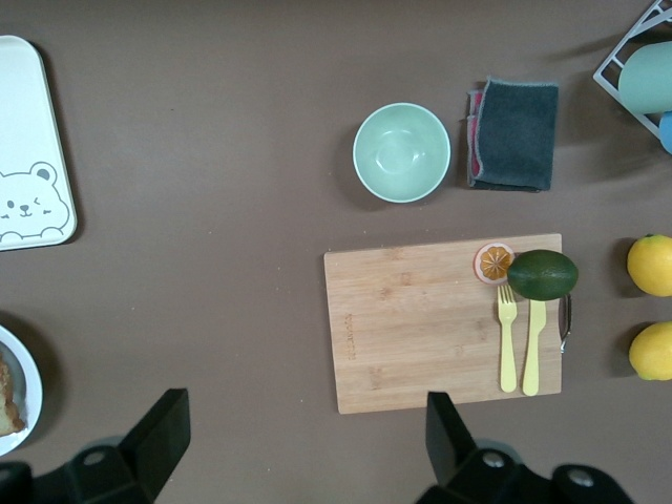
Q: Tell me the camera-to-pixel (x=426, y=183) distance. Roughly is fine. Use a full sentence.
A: Pixel (x=426, y=183) lies at roughly 52cm from the camera.
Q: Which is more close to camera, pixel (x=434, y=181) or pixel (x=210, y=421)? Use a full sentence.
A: From the camera's viewpoint, the closer of pixel (x=434, y=181) and pixel (x=210, y=421) is pixel (x=434, y=181).
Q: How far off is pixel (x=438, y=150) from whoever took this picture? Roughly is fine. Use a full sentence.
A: Pixel (x=438, y=150) appears at a camera distance of 51cm.
